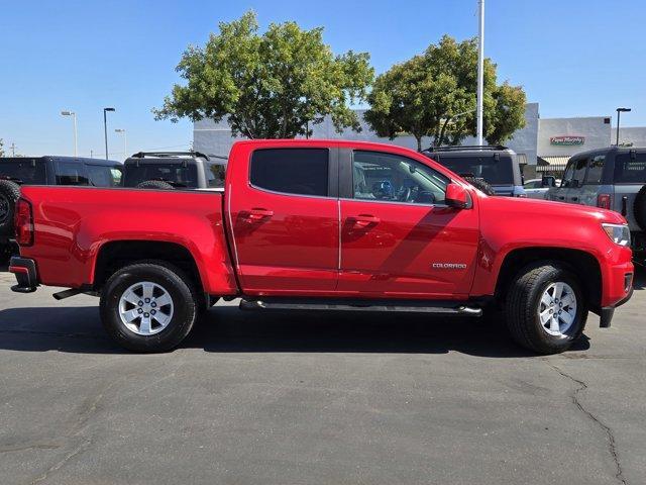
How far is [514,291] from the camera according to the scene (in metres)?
5.34

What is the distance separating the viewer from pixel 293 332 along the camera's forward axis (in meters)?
6.23

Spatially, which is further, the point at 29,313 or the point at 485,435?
the point at 29,313

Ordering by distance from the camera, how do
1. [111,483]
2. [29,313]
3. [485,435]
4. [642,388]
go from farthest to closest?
[29,313] > [642,388] > [485,435] > [111,483]

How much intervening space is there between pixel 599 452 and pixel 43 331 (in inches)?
219

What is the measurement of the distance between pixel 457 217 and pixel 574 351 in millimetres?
1844

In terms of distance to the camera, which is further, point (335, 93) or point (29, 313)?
point (335, 93)

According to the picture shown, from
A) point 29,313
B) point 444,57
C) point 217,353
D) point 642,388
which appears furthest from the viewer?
point 444,57

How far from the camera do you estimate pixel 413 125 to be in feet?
94.6

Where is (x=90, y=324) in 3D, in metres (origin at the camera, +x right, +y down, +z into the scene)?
(-2.71, 0.96, 6.64)

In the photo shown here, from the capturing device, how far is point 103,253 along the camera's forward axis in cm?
546

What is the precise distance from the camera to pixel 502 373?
4945mm

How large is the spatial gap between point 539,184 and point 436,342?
1638 cm

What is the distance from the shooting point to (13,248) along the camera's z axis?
1059cm

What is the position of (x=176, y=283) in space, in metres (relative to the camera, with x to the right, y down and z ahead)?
(-1.38, 0.38, 5.34)

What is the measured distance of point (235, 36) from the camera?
2197 cm

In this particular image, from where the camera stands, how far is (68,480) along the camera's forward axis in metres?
3.19

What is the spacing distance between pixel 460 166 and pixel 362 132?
90.8ft

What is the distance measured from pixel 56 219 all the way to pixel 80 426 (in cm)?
227

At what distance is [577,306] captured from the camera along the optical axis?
5.42m

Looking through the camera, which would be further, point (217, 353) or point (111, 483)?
point (217, 353)

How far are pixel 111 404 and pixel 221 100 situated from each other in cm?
1930

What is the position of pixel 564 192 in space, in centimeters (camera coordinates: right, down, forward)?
(437, -90, 1029)
